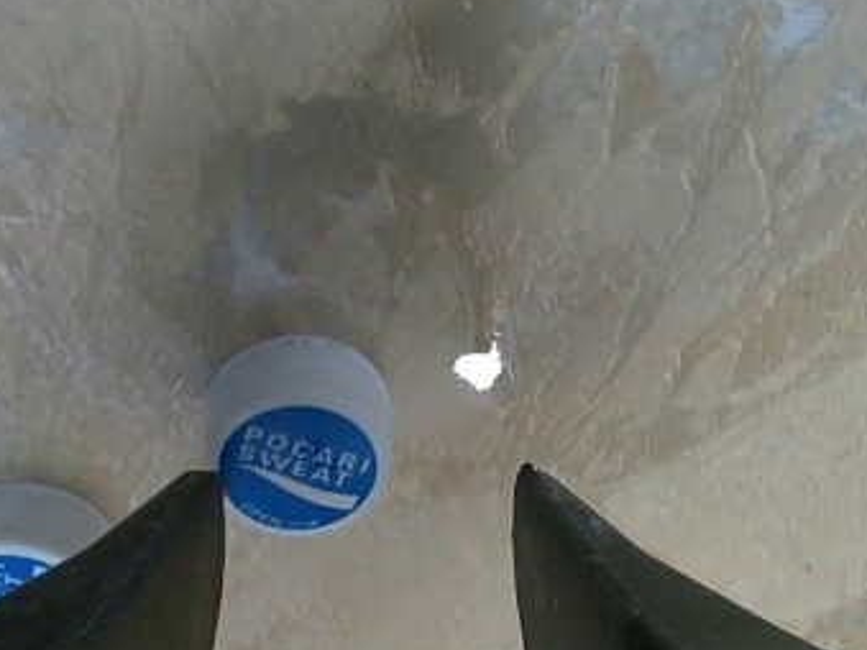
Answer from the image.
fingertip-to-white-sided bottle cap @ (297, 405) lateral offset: left 0.010 metres
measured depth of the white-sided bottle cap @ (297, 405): 0.147 metres
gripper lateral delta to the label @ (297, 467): left 0.010 metres
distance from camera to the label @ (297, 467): 0.152 metres
